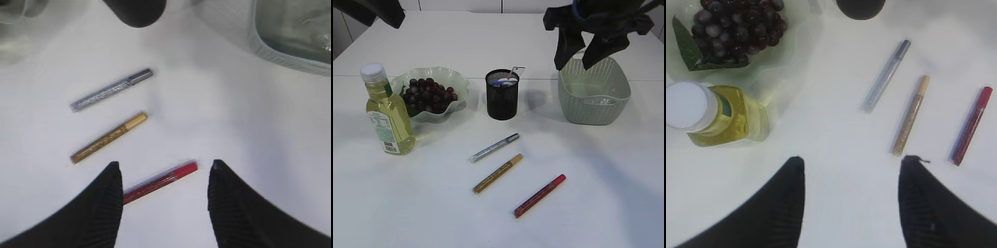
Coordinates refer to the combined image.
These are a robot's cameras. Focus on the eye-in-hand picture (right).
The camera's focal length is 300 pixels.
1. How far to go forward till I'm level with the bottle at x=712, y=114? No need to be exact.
12 cm
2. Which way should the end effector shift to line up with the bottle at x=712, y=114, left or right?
Left
